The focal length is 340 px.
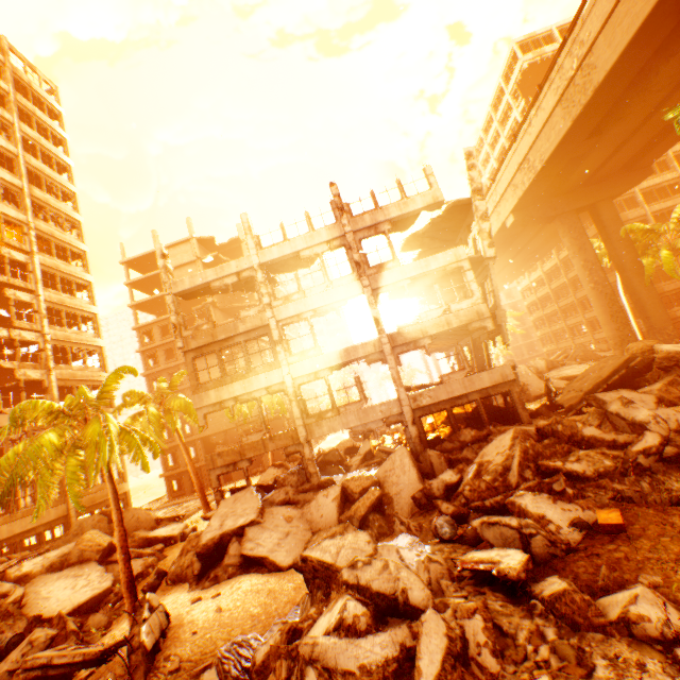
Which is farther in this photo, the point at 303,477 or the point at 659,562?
the point at 303,477

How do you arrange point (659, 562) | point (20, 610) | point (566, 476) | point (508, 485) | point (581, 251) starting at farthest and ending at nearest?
1. point (581, 251)
2. point (20, 610)
3. point (508, 485)
4. point (566, 476)
5. point (659, 562)

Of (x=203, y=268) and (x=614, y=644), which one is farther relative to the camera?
(x=203, y=268)

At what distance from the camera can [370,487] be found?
13.0 m

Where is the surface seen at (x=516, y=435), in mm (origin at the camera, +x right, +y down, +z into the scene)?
(5858, 3149, 11258)

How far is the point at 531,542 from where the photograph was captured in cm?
655

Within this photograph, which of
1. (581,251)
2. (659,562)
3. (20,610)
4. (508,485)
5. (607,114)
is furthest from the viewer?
(581,251)

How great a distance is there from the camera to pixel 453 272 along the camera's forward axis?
17922 mm

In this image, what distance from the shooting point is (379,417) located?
51.6 feet

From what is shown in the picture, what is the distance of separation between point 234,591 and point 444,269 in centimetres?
1509

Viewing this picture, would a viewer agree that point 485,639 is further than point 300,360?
No

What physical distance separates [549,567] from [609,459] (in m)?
3.91

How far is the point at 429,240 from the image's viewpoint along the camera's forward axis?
2095cm

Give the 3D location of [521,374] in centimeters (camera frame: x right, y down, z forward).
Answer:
(1441, 275, 2705)

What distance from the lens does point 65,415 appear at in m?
12.3

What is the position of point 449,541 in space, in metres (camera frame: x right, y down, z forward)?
(2.67, 4.88, 8.24)

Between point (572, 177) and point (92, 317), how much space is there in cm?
4026

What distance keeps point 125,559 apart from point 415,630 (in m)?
10.9

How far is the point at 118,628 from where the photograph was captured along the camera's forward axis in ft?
37.6

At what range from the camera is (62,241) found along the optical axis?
92.7 feet

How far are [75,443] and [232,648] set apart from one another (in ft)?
30.8

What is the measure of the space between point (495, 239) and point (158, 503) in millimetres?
48655

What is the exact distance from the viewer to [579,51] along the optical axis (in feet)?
55.3
